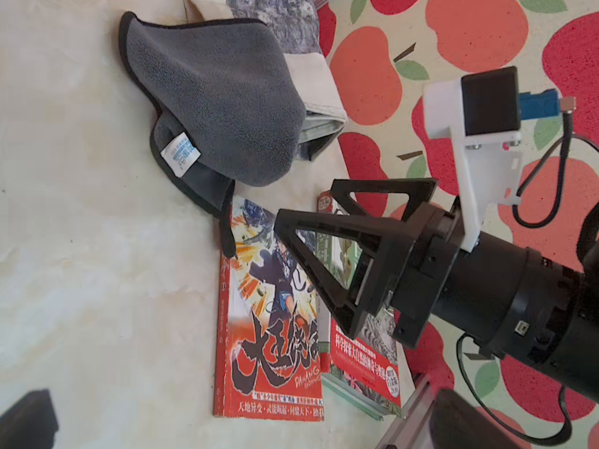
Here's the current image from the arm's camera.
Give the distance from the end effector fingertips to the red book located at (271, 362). ~31.7 centimeters
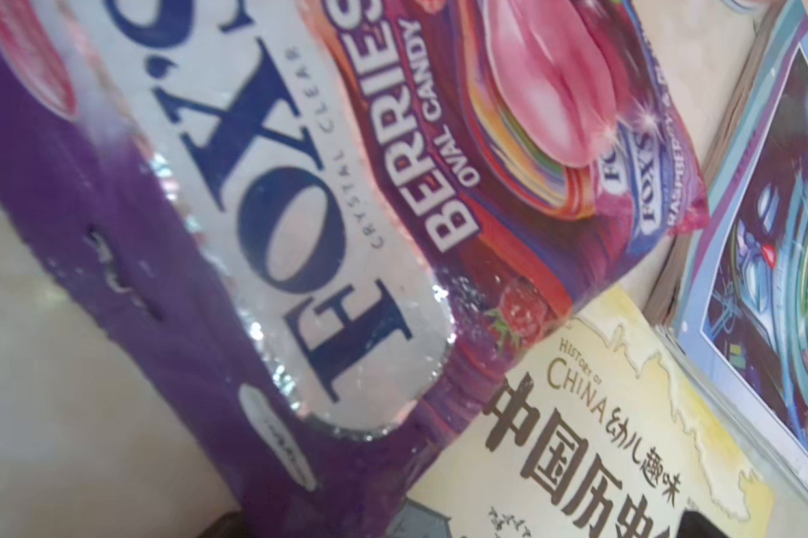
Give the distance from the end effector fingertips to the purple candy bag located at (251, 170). ~8.0 centimeters
